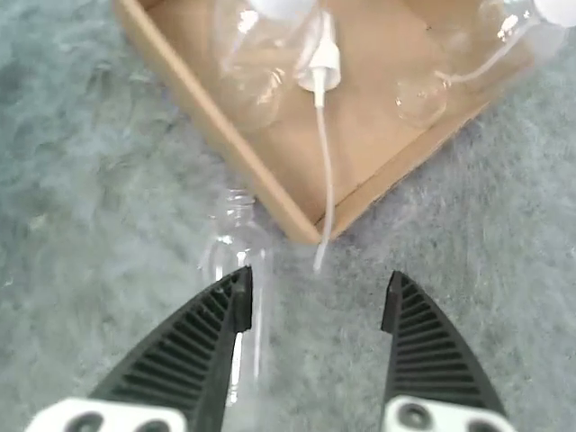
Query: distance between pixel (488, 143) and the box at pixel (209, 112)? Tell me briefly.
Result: Pixel (488, 143) and the box at pixel (209, 112) are 18.4 centimeters apart.
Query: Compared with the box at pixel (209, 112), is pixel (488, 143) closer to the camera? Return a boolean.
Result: False
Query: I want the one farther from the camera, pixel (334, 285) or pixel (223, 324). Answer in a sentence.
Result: Between pixel (334, 285) and pixel (223, 324), the more distant from the lens is pixel (334, 285).
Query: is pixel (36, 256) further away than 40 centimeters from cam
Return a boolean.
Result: False
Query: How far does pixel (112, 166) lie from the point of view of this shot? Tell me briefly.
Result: Pixel (112, 166) is at a depth of 22.0 centimeters.
